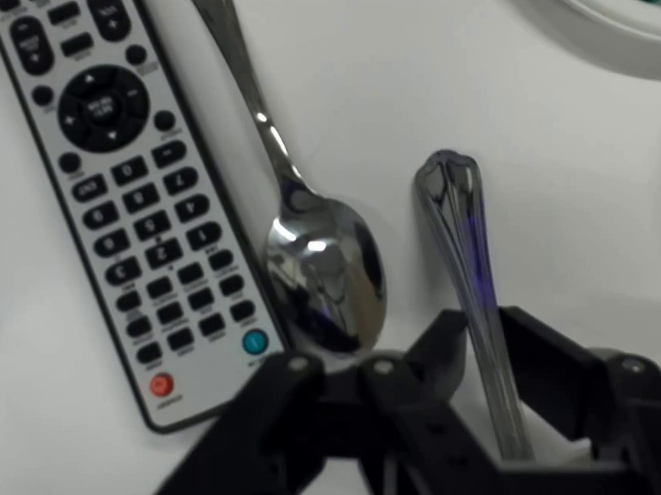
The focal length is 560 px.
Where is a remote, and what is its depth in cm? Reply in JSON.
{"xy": [167, 254], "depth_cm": 17.2}
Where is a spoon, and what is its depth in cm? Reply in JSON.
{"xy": [323, 264], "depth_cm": 16.8}
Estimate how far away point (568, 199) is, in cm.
19.4
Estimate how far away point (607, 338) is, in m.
0.19
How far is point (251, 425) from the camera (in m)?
0.10
